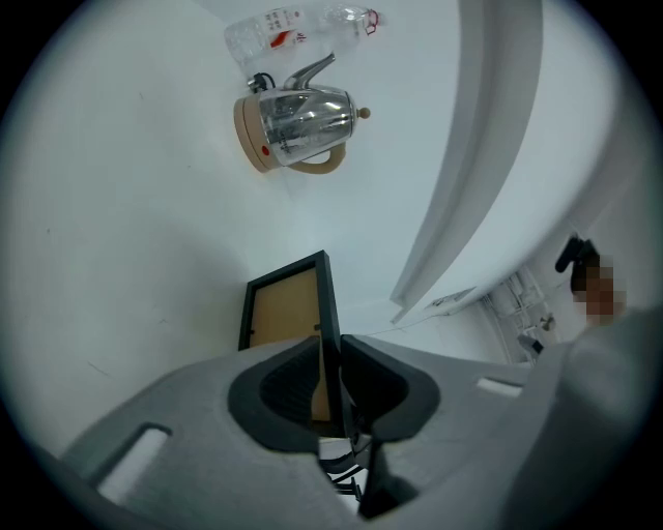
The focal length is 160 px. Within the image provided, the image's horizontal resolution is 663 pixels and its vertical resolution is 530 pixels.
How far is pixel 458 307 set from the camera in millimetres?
1878

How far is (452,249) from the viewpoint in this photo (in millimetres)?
678

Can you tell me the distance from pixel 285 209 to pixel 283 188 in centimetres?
6.4

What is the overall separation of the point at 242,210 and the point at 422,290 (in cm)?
121.6

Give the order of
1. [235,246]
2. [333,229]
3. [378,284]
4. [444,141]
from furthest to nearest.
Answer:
[378,284]
[333,229]
[444,141]
[235,246]

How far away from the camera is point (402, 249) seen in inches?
32.59

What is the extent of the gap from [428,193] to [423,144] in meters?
0.205

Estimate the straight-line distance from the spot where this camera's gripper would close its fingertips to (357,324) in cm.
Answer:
188.0

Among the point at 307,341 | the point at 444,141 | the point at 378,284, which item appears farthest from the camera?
the point at 378,284

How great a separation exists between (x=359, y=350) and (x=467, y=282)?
56.36 inches

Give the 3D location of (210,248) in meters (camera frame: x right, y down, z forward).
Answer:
(-0.117, -0.013, 0.130)

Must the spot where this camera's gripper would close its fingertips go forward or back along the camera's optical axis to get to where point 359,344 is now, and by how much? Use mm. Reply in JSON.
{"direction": "back", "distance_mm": 19}

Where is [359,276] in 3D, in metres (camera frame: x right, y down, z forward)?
(0.188, 0.096, 1.017)

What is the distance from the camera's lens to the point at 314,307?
12.8cm

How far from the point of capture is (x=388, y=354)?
0.075 m

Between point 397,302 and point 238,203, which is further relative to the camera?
point 397,302

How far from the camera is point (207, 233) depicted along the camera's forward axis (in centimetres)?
12.8

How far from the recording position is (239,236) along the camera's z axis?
7.38 inches

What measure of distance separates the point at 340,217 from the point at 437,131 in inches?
17.69

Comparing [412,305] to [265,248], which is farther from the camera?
[412,305]

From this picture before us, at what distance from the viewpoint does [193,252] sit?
0.107 m

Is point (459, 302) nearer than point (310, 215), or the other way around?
point (310, 215)

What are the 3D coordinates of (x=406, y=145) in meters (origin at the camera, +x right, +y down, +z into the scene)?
(0.228, -0.356, 0.383)

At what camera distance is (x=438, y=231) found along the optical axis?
0.726 metres

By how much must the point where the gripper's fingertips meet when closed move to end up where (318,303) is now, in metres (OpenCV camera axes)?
(-0.019, -0.019, 0.019)

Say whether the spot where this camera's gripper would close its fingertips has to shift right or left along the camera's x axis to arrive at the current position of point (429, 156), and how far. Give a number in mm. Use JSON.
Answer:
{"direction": "right", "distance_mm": 317}

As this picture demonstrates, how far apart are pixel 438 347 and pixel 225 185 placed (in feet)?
8.485
